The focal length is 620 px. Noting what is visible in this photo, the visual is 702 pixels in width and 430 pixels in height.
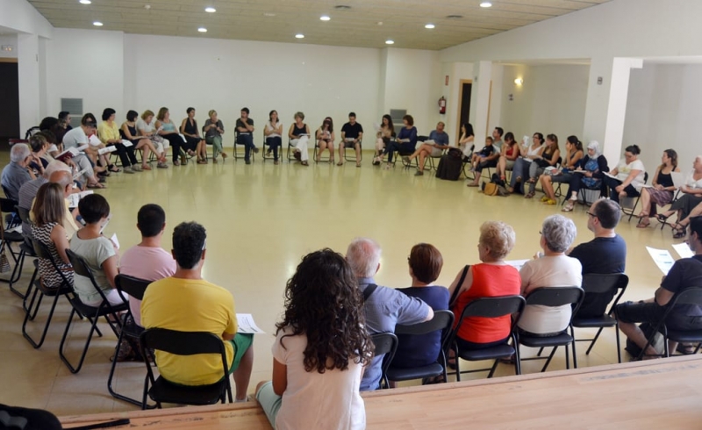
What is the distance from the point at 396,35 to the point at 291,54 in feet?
10.5

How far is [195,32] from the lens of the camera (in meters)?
14.2

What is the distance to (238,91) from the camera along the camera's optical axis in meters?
15.5

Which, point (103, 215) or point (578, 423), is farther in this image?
point (103, 215)

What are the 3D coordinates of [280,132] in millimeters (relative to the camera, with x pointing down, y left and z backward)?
(-1740, 1498, -13156)

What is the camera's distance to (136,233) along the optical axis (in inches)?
258

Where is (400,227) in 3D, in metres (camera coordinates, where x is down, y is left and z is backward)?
(0.15, -0.60, -7.52)

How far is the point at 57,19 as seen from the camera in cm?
1267

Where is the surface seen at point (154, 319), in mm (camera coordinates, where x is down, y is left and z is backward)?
(451, 843, -2666)

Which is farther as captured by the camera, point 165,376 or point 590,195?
point 590,195

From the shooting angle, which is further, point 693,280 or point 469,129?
point 469,129

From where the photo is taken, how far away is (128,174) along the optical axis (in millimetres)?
10656

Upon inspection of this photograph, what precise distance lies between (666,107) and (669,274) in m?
9.11

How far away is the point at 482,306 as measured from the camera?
10.3ft

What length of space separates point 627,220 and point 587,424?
6.59m

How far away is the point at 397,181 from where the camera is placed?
11359mm

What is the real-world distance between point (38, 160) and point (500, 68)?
12.4m

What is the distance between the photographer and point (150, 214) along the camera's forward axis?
3381mm

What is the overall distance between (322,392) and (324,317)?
272 millimetres

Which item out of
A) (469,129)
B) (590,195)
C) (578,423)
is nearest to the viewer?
(578,423)

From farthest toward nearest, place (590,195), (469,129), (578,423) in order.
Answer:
(469,129), (590,195), (578,423)

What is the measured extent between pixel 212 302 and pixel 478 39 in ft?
40.2

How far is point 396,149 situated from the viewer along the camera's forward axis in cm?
1310
